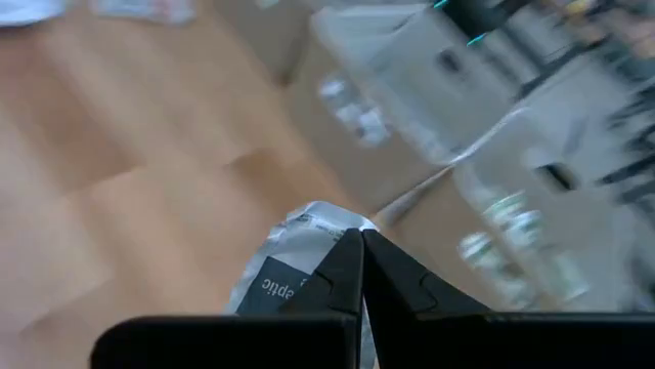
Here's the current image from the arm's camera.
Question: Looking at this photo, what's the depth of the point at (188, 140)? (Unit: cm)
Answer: 21.4 centimeters

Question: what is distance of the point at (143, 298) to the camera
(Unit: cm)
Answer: 15.4 centimeters

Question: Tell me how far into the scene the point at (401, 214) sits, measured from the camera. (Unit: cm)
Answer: 23.6 centimeters

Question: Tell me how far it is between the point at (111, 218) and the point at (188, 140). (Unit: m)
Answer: 0.069 meters

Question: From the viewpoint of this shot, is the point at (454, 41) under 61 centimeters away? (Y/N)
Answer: Y

